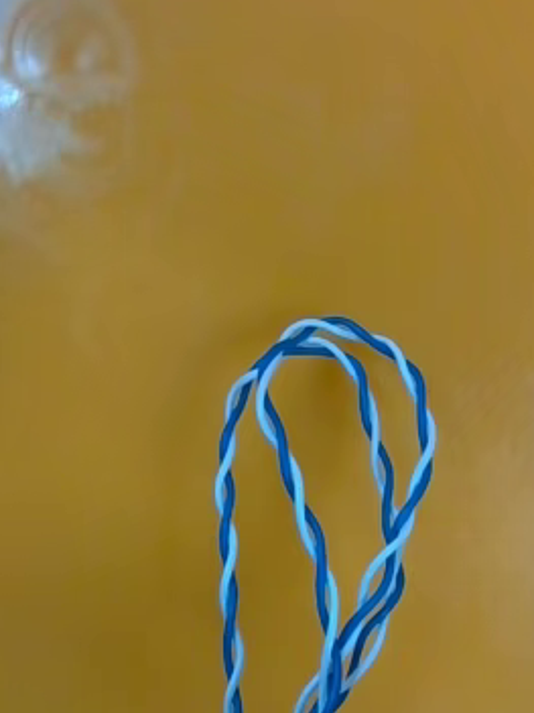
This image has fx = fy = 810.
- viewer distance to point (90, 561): 127 millimeters
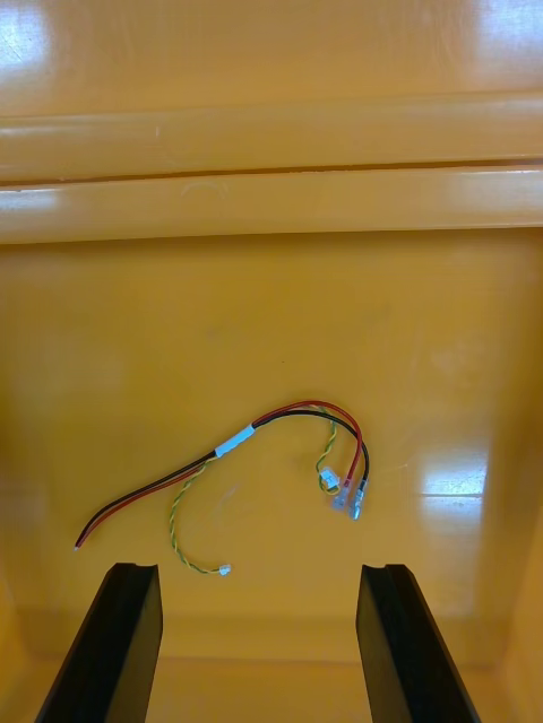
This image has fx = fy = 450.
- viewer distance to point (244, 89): 160 millimeters
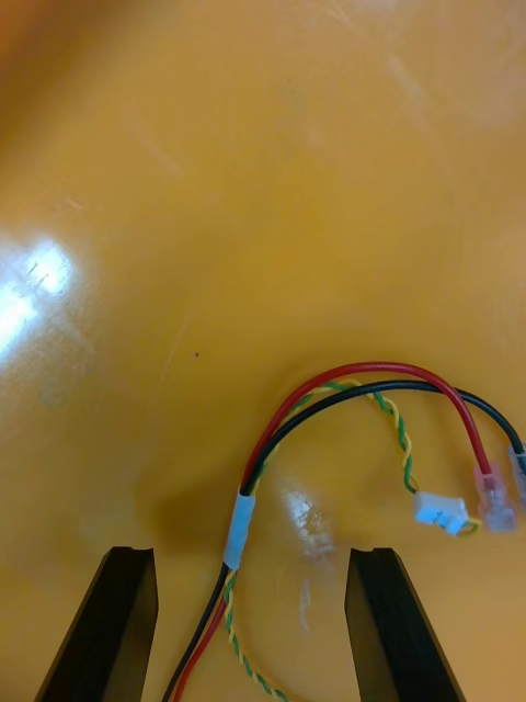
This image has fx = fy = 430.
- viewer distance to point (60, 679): 69 millimeters
